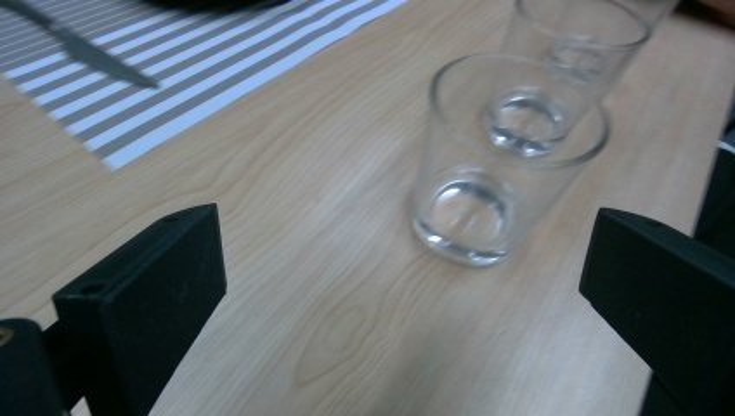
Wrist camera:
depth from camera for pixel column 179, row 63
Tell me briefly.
In camera coordinates, pixel column 179, row 63 has a depth of 30.0 cm.
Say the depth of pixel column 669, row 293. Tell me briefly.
From the lens, pixel column 669, row 293 is about 7.0 cm away.
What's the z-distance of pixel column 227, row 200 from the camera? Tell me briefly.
Pixel column 227, row 200 sits 22.4 cm from the camera.
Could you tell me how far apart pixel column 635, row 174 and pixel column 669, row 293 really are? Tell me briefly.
The distance of pixel column 635, row 174 from pixel column 669, row 293 is about 22.6 cm.
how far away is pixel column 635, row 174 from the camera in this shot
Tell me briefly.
Seen from the camera, pixel column 635, row 174 lies at a depth of 25.4 cm.
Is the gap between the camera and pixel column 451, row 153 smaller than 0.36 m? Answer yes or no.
Yes
